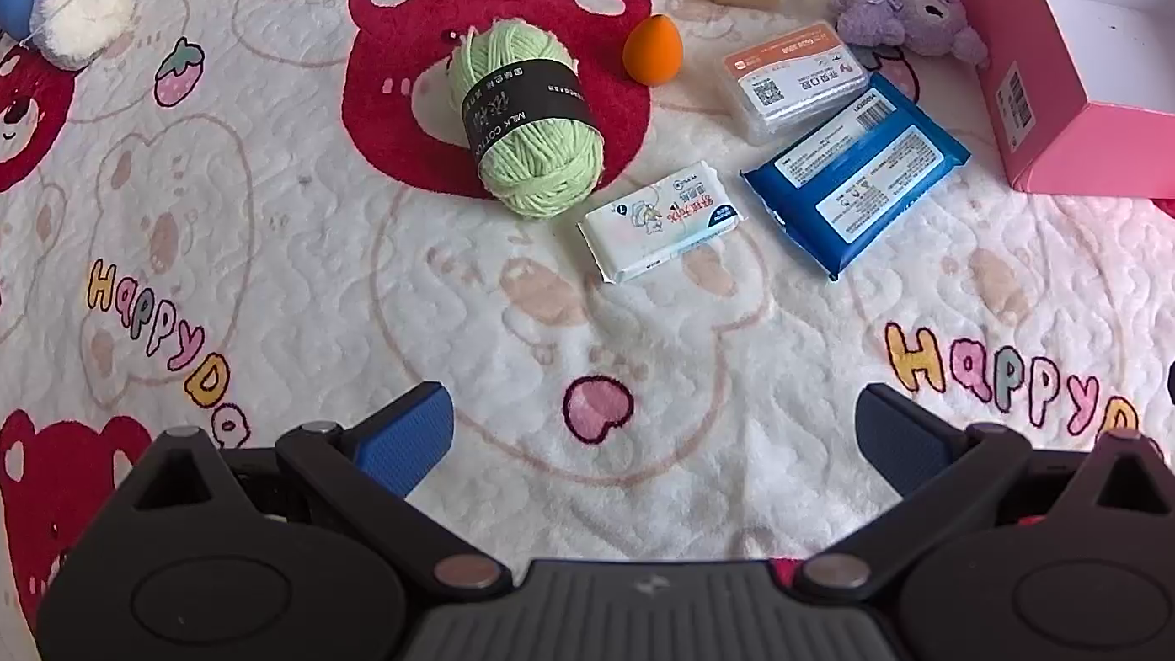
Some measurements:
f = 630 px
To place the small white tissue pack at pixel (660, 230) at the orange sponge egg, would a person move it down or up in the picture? up
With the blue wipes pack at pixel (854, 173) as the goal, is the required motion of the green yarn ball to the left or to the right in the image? right
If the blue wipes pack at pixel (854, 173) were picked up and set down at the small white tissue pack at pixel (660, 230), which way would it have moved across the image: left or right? left
